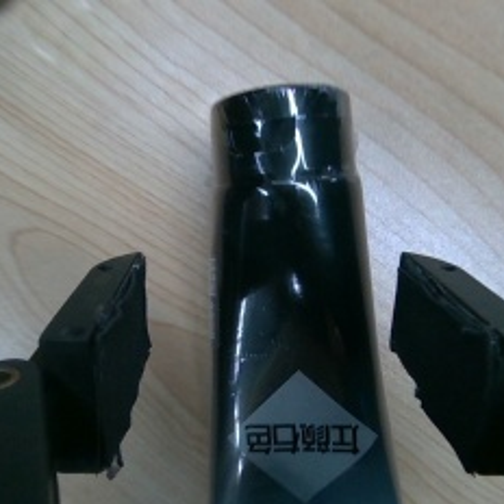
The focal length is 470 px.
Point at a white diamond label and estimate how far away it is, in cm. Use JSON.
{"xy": [305, 439], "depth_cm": 10.5}
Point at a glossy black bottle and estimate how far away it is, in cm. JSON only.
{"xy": [303, 468], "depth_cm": 10.4}
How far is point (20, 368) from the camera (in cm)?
6.8
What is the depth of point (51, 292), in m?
0.151
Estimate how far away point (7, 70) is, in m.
0.155
